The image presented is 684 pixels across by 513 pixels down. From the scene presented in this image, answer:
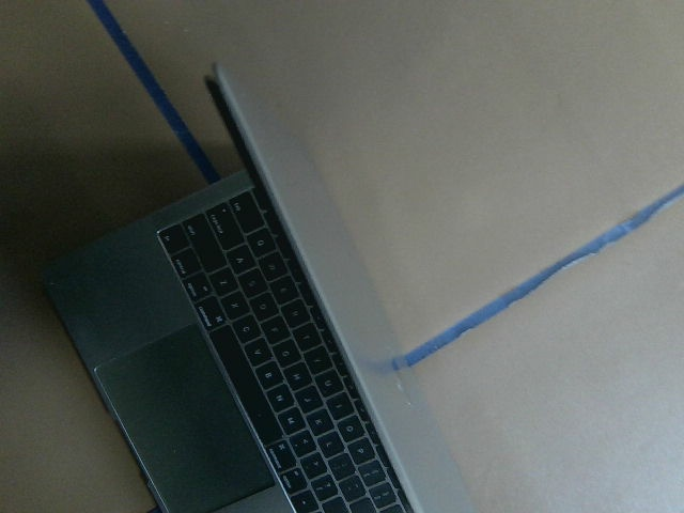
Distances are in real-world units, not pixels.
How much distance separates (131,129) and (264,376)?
0.206m

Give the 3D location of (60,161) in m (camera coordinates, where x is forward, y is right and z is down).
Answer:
(0.366, -0.208, -0.072)

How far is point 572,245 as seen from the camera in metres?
0.363

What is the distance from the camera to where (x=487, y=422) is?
37.6 centimetres

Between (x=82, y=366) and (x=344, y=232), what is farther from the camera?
(x=82, y=366)

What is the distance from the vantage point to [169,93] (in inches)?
14.16

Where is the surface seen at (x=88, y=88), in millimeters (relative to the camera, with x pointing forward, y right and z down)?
(360, -185, -124)

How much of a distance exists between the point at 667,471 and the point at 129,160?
46.7 cm

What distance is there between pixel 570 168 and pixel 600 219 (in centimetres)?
4.3

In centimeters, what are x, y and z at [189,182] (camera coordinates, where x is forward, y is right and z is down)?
(36.6, -11.2, -5.7)

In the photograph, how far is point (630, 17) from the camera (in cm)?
34.7

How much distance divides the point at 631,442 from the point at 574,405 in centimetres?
5.3

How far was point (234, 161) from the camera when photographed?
364 mm

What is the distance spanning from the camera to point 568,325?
368 millimetres

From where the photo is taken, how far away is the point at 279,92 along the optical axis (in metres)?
0.358

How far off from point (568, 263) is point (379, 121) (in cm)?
17.2

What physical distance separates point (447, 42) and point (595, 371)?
0.264 m

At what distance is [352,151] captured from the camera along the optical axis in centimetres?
36.0

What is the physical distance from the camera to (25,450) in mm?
387

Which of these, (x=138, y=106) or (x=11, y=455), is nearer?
(x=138, y=106)
